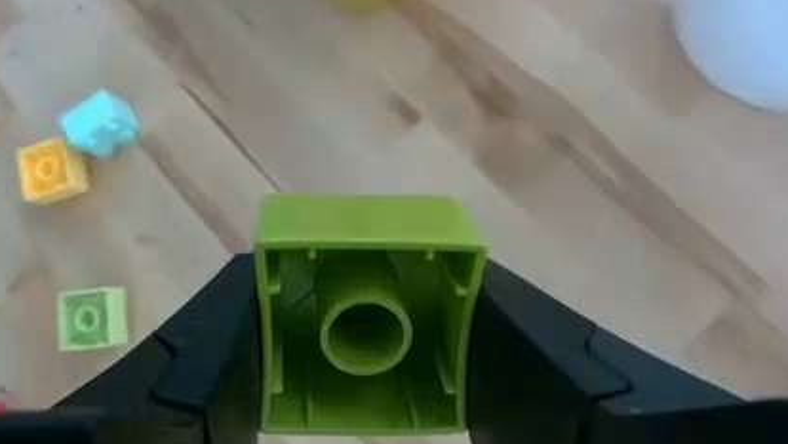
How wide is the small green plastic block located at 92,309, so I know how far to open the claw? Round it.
That'd be about 4 centimeters.
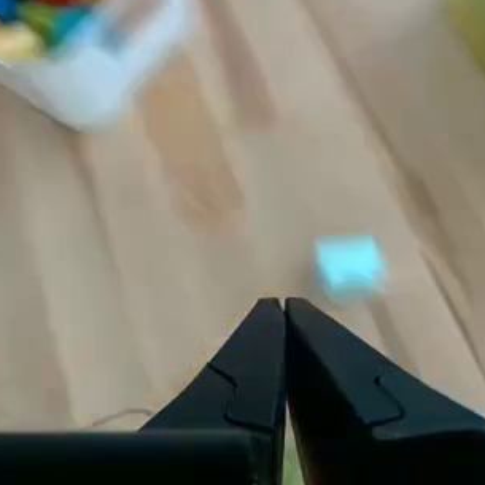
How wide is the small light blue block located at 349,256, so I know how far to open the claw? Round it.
That'd be about 4 centimeters.
